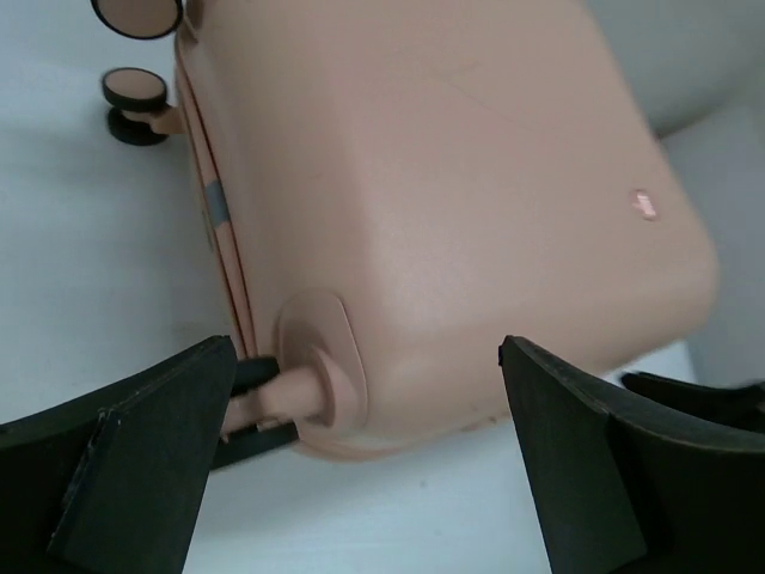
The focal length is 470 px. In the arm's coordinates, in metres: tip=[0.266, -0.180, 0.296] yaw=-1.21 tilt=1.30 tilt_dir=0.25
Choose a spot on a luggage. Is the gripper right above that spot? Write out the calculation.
Luggage: at (434, 178)
Going straight down, the gripper lands at: (303, 394)
Gap right in the picture ≈ 0.065 m
Gap up in the picture ≈ 0.126 m
Picture right, in the arm's axes = (cos(yaw), sin(yaw)) = (cos(-1.21), sin(-1.21)) = (0.353, -0.936)
Picture up, in the arm's axes = (-sin(yaw), cos(yaw)) = (0.936, 0.353)
Move = gap right × picture right + gap up × picture up = 0.065 × (0.353, -0.936) + 0.126 × (0.936, 0.353) = (0.141, -0.016) m
Goal = tip + move = (0.266, -0.180) + (0.141, -0.016) = (0.407, -0.196) m
Length of the move = √(0.141² + (-0.016)²) = 0.142 m
Lined up (within 0.02 m)? 0.142 ≥ 0.02, so no
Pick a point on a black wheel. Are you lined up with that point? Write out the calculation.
Black wheel: at (132, 132)
Going straight down, the gripper lands at: (303, 394)
Gap right in the picture ≈ -0.142 m
Gap up in the picture ≈ 0.265 m
Picture right, in the arm's axes = (cos(yaw), sin(yaw)) = (cos(-1.21), sin(-1.21)) = (0.353, -0.936)
Picture up, in the arm's axes = (-sin(yaw), cos(yaw)) = (0.936, 0.353)
Move = gap right × picture right + gap up × picture up = -0.142 × (0.353, -0.936) + 0.265 × (0.936, 0.353) = (0.198, 0.226) m
Goal = tip + move = (0.266, -0.180) + (0.198, 0.226) = (0.464, 0.046) m
Length of the move = √(0.198² + 0.226²) = 0.300 m
Lined up (within 0.02 m)? 0.300 ≥ 0.02, so no
